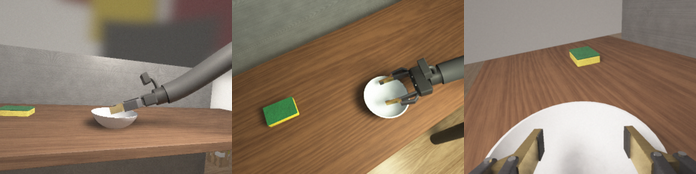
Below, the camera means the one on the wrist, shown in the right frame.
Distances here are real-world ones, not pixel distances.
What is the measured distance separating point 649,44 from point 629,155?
0.65 metres

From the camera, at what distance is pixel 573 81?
0.37 m

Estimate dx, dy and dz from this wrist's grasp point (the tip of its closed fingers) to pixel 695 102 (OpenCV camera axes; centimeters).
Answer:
(19.2, -2.4, 10.8)

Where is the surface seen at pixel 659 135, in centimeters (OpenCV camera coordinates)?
(10.8, 6.6, 20.5)

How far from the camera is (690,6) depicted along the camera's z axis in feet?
1.56

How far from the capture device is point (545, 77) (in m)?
0.41

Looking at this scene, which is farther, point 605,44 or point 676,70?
point 605,44

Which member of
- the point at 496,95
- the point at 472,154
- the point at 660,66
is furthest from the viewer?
the point at 660,66

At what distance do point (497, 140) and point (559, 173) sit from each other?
120 mm

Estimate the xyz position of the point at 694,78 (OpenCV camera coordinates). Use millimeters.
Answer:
(244, -17, 320)

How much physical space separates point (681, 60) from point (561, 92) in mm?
340

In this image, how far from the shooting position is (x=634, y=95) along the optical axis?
29.3 centimetres

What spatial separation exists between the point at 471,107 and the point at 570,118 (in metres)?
0.24

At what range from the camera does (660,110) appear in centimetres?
24.7

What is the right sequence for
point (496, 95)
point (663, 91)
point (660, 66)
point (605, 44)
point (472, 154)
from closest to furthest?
point (472, 154) → point (663, 91) → point (496, 95) → point (660, 66) → point (605, 44)

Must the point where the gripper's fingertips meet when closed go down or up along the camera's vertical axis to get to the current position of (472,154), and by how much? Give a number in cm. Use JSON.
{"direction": "down", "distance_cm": 4.5}

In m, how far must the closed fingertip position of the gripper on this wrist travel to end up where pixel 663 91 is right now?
0.22

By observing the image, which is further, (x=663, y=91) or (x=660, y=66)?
(x=660, y=66)

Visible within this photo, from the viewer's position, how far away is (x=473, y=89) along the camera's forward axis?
39.8 centimetres

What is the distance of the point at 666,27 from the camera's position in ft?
1.88

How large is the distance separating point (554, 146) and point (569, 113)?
46 mm

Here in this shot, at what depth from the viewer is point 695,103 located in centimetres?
25.2

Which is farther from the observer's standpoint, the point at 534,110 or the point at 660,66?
the point at 660,66

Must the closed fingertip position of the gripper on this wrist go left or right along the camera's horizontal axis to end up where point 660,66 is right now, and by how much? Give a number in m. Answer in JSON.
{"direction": "right", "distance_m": 0.206}

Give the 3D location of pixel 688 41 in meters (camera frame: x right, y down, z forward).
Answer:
(0.368, -0.157, 0.510)

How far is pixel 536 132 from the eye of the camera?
0.14 m

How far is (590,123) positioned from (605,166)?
0.178 ft
